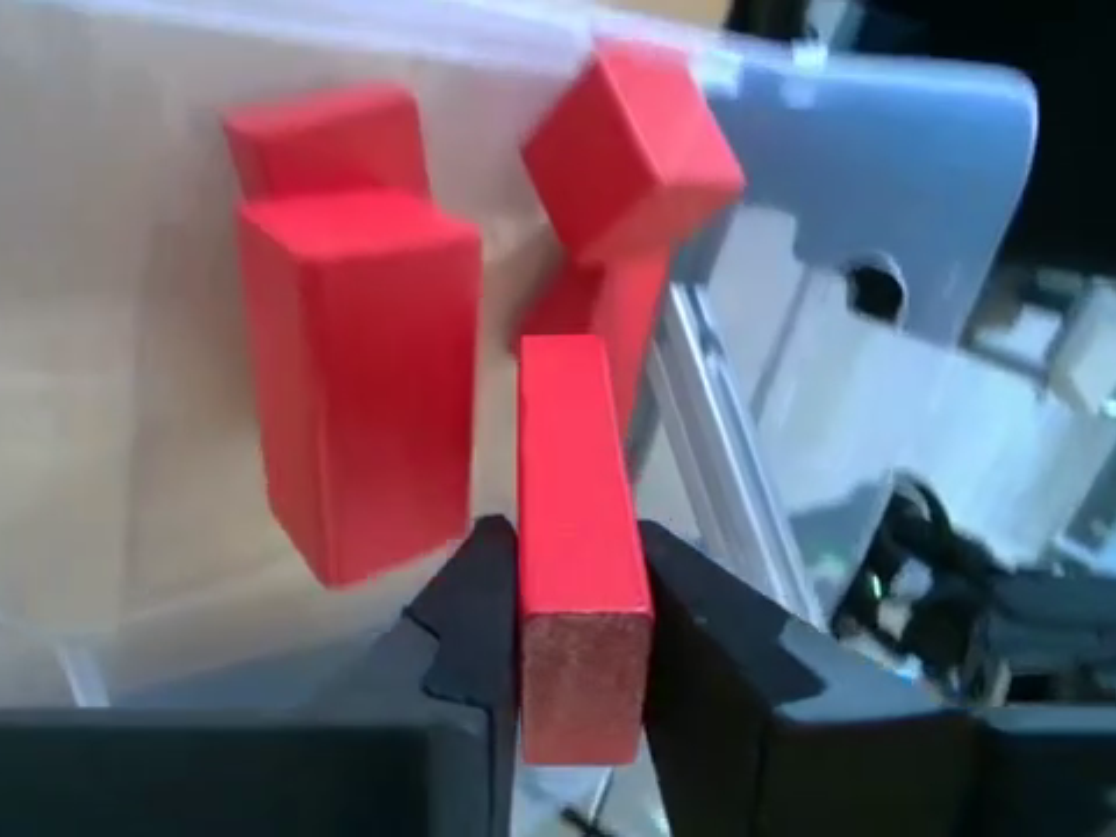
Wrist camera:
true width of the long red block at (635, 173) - 3.8 cm
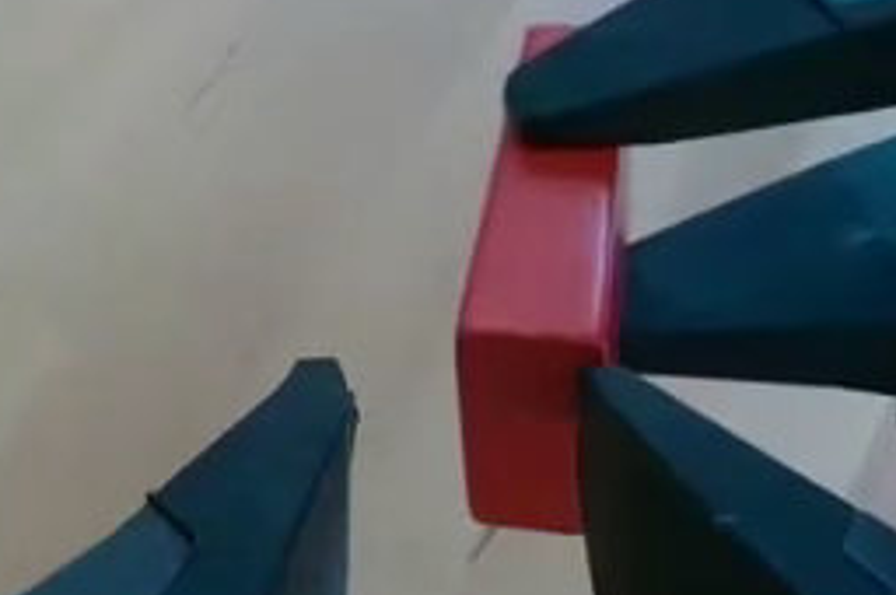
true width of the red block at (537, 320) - 1.5 cm
